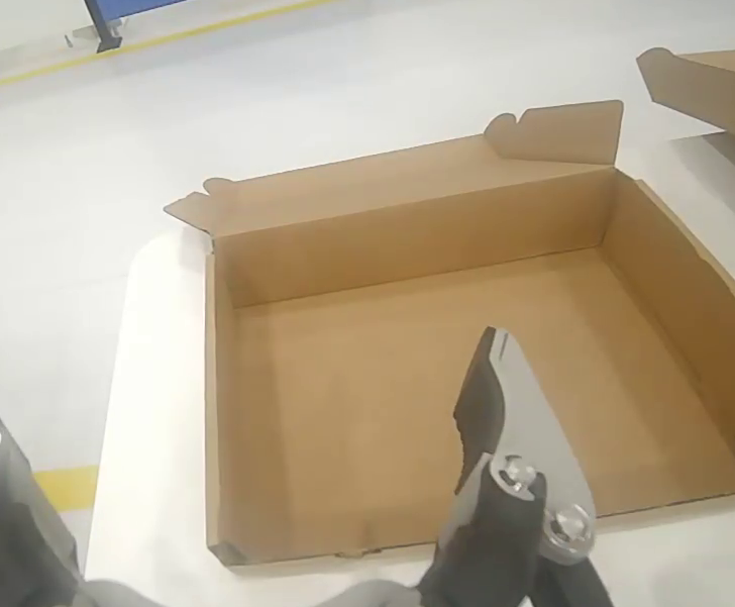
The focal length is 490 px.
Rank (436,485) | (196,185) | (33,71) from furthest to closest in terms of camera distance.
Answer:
(33,71)
(196,185)
(436,485)

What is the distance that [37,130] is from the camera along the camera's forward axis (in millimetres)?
2135

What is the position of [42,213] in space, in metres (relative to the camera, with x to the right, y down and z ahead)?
(-1.288, -0.370, 1.708)

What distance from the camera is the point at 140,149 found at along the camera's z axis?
195.0cm

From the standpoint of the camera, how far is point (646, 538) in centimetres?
29.7

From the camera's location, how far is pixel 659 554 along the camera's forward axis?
292 millimetres

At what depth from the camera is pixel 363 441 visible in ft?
1.085

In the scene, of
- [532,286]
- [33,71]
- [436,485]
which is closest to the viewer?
[436,485]

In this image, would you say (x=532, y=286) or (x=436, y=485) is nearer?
(x=436, y=485)

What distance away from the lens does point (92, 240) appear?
1.595 meters

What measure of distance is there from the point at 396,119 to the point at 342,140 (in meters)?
0.231

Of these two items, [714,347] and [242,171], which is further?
[242,171]

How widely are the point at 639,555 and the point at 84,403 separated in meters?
1.276

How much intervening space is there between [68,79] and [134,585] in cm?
310.8

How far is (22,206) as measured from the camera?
174.8cm

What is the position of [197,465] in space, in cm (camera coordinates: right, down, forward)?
(-11.6, 11.3, 31.8)

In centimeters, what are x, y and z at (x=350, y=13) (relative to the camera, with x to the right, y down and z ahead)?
(-8.3, -156.0, 264.1)

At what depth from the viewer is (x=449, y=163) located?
1.771ft

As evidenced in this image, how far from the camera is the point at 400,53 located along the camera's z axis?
2.304m

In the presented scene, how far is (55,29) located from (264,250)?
3346 mm

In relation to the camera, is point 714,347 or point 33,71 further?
point 33,71

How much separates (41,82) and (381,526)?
324.9 cm

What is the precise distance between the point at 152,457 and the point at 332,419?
132mm
